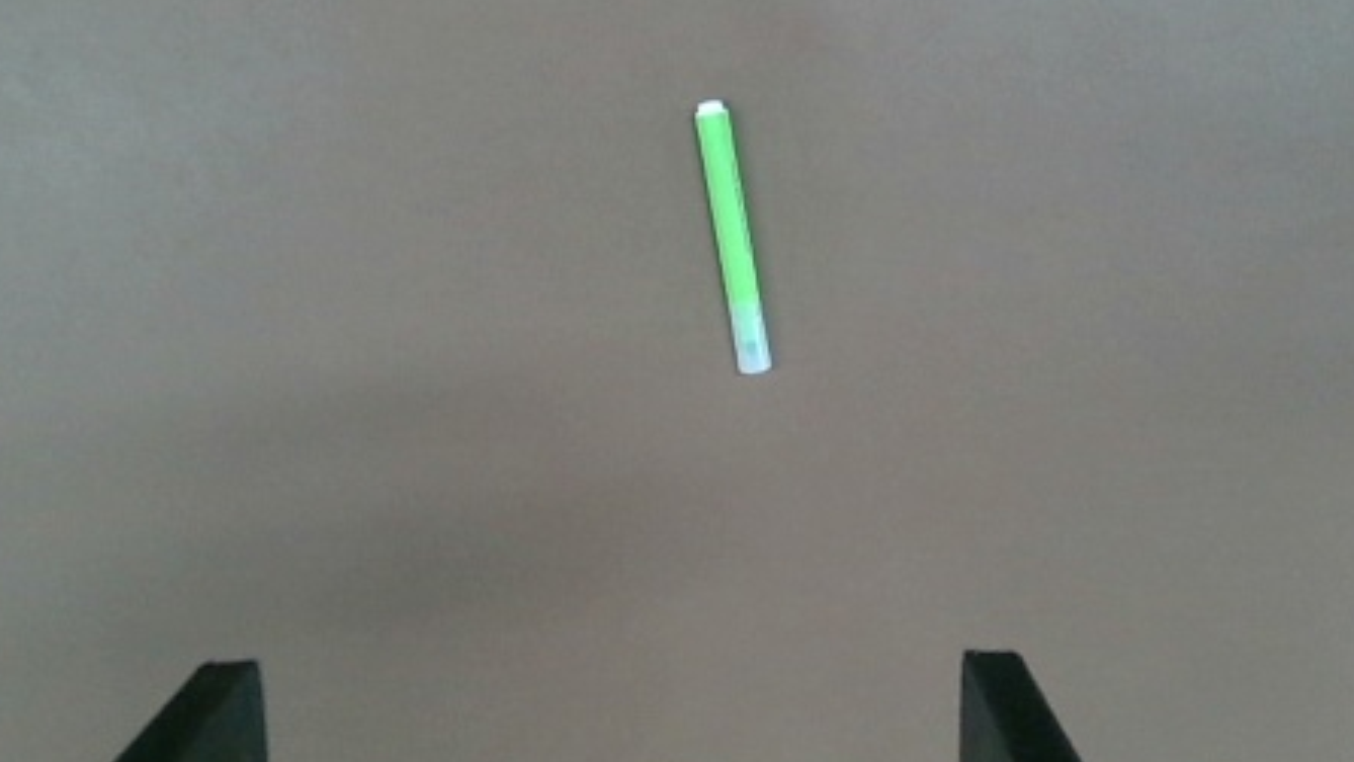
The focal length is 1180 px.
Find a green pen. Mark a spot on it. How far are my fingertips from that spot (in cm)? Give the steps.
Where the fingertips would meet: at (618, 676), depth ~ 16.4 cm
Green pen: at (714, 119), depth ~ 56.1 cm
Ahead = object depth - fingertip depth = 56.1 - 16.4 = 39.7 cm
Right of the fingertips ~ 2.1 cm
Down from the fingertips ~ -11.5 cm
Total distance = sqrt(ahead**2 + right**2 + down**2) = sqrt(39.7**2 + 2.1**2 + (-11.5)**2) = 41.4 cm
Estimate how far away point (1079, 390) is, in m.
0.571
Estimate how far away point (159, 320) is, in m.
0.591
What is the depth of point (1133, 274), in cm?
56.5
